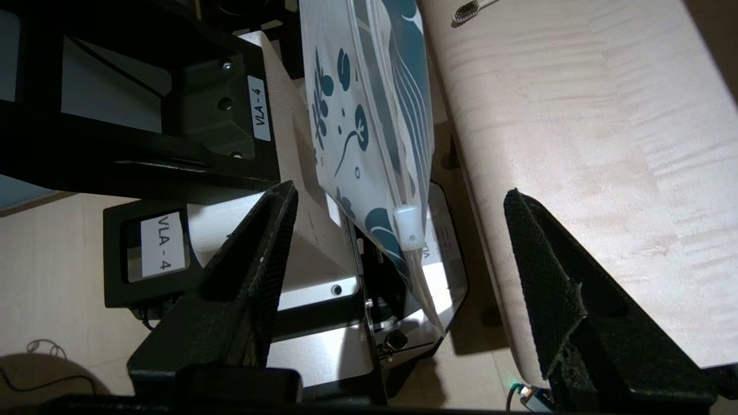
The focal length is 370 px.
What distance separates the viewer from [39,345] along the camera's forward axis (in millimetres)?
1352

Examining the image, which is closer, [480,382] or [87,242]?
[480,382]

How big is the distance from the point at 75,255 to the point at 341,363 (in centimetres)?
150.3

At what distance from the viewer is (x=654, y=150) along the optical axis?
305mm

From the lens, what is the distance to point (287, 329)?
0.420 metres

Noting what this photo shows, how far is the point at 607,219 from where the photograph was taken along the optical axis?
29.9 cm

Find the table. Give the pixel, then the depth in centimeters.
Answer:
(605, 144), 31.3 centimeters

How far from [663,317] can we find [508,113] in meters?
0.202

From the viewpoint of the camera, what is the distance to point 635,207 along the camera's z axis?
29.7 centimetres

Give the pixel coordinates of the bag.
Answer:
(369, 104)

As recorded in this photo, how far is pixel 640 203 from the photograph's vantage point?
29.7 cm

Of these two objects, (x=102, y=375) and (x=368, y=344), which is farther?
(x=102, y=375)

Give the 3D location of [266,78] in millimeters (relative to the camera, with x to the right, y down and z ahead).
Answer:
(-62, -77, 227)

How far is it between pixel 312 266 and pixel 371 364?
0.141 metres

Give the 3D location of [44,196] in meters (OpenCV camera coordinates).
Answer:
(-1.290, -0.029, 1.480)

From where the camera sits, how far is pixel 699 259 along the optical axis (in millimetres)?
279

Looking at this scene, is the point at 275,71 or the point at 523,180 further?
the point at 523,180

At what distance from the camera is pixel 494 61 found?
35.3 centimetres

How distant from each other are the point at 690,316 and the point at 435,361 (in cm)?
79.6
